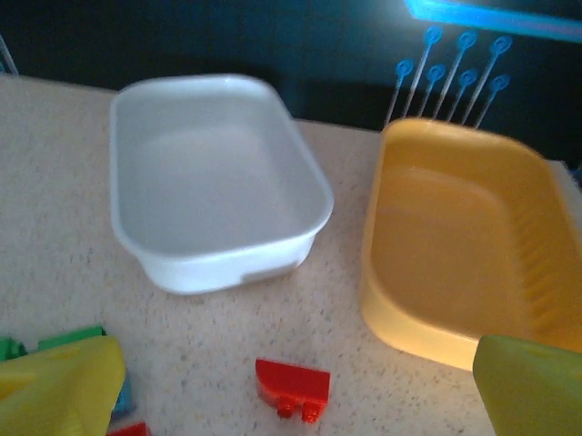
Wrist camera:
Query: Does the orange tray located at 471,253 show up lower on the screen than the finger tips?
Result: No
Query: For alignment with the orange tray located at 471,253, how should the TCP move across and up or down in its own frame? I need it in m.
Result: Right: 0.168 meters / down: 0.104 meters
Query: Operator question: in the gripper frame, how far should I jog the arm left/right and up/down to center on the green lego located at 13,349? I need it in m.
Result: Left: 0.175 meters / down: 0.095 meters
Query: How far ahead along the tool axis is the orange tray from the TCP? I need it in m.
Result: About 0.221 meters
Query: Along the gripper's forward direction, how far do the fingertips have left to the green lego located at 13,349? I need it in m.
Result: About 0.092 meters
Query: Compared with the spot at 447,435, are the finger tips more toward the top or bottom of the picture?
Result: Top
